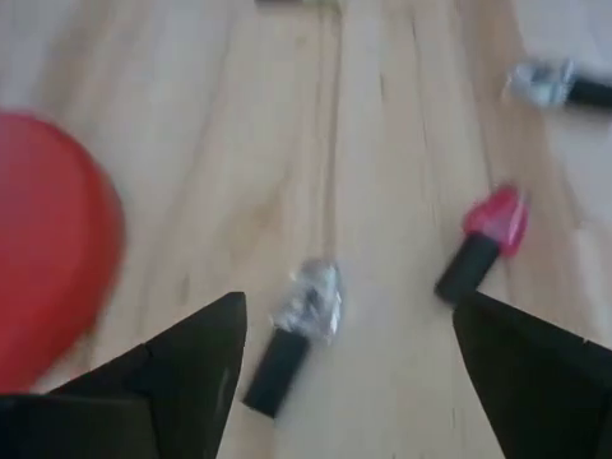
The distance between the camera and the black cap near (x=293, y=339) comes out to 6.3 inches.
Along the camera's viewing axis, the surface at (x=603, y=356) is 2.6 inches out.
Looking through the camera, the surface at (x=604, y=172) is about 8.1 inches away.
The surface at (x=273, y=149) has a depth from the camera of 8.7 inches.
From where the picture was taken, the surface at (x=332, y=329) is about 6.9 inches away.
Going straight from the surface at (x=339, y=110) to the black cap near (x=293, y=339) covers 5.3 inches.
